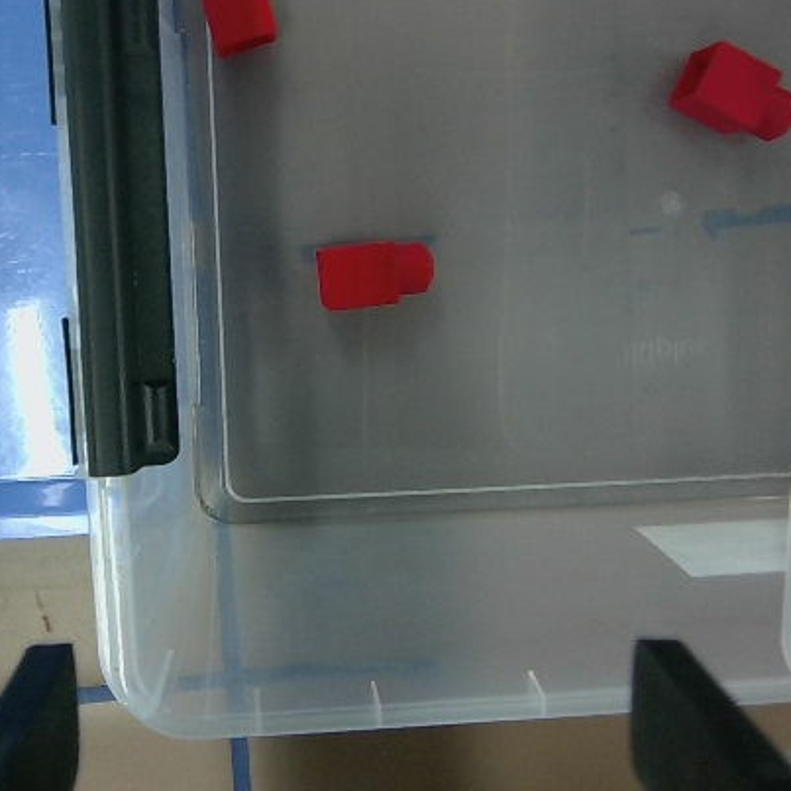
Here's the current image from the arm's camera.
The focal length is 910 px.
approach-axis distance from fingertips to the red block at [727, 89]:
31.5 cm.
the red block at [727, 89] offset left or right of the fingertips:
Right: 20.9 cm.
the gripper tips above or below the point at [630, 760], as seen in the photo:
Above.
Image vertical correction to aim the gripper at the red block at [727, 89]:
Up.
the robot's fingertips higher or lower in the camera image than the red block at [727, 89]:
Lower.
